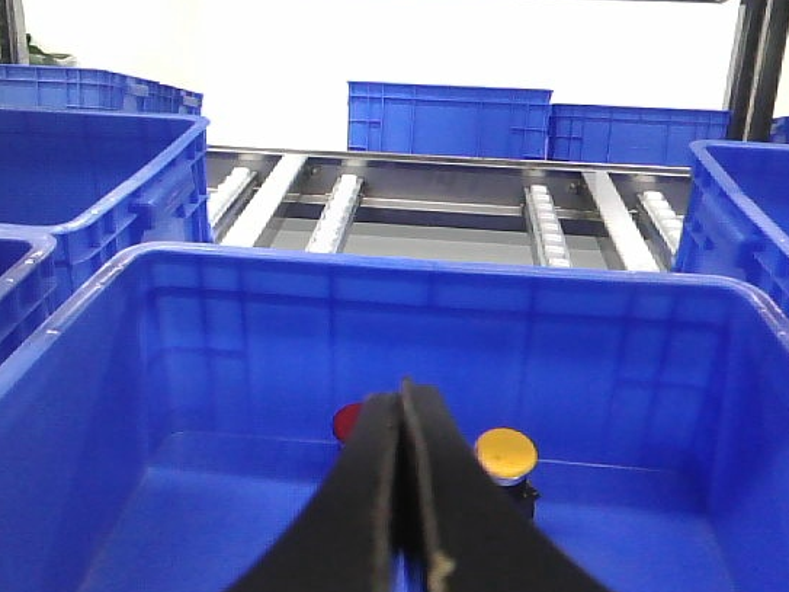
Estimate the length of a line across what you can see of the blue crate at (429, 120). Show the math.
True size ≈ 38.2 cm
Edge pixels: (349, 116), (546, 125)
Size in the image = √((546 - 349)² + (125 - 116)²) = 197 px
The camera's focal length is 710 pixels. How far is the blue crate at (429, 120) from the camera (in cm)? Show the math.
Depth = focal length × true size / size in the image = 710 × 38.2 / 197 = 137.7 cm
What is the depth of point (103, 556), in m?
0.440
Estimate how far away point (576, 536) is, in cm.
46.5
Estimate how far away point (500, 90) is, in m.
1.351
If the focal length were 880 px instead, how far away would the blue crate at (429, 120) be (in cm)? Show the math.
Depth = focal length × true size / size in the image = 880 × 38.2 / 197 = 170.6 cm
